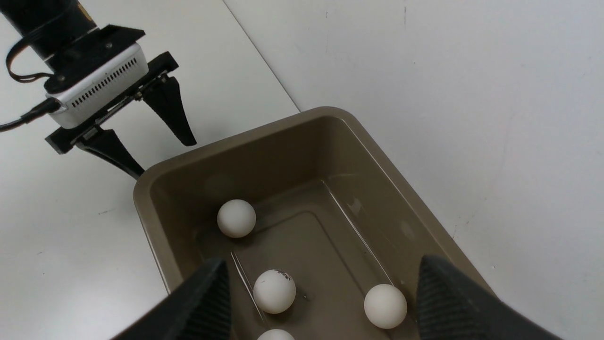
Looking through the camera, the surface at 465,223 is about 35.6 cm away.
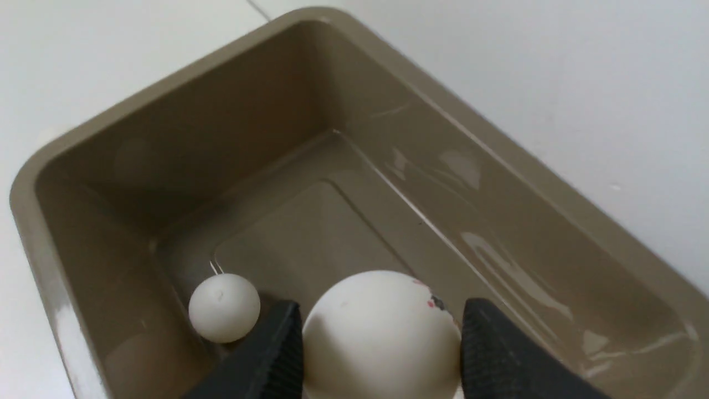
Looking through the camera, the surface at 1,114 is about 45.0 cm away.
